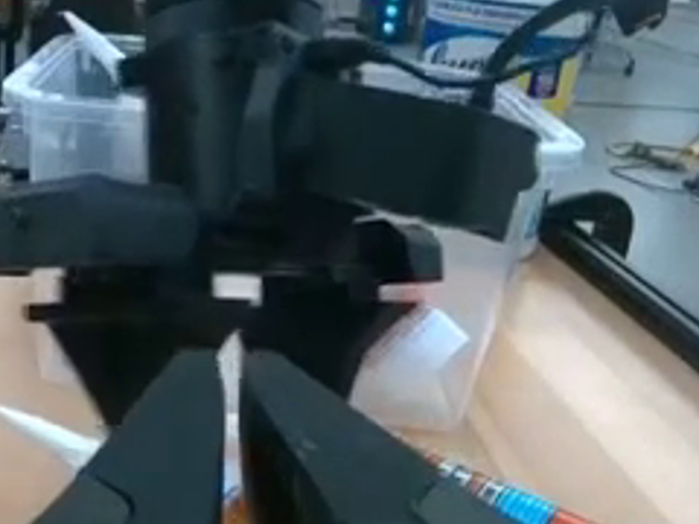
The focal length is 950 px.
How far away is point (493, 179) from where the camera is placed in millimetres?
260

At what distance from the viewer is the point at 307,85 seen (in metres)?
0.264

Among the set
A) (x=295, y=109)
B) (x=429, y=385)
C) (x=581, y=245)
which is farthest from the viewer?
(x=581, y=245)

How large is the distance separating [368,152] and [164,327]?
7.2 cm

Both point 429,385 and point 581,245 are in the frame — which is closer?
point 429,385

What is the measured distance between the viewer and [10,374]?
1.483ft

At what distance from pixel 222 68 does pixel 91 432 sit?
223 mm

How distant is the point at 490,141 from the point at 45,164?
217mm

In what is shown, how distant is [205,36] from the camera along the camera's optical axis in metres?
0.263

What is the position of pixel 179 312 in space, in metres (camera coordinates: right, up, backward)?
(-0.046, -0.014, -0.249)

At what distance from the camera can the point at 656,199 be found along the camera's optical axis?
3326mm

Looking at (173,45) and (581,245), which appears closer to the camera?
(173,45)

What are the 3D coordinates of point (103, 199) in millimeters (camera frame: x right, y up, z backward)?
(-56, 14, -211)

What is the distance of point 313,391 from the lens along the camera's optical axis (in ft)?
0.312

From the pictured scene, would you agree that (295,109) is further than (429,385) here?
No

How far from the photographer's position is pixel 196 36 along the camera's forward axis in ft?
0.866

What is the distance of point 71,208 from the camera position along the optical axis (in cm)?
20.8

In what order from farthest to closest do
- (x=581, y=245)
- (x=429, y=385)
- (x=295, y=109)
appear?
(x=581, y=245) > (x=429, y=385) > (x=295, y=109)

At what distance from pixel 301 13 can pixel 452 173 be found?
0.066 metres

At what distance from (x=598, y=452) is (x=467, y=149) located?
0.286 m

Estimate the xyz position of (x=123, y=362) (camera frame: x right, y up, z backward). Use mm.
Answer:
(-62, -28, -253)

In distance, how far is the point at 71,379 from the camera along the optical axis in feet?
1.501

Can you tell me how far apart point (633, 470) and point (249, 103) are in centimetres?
30.7
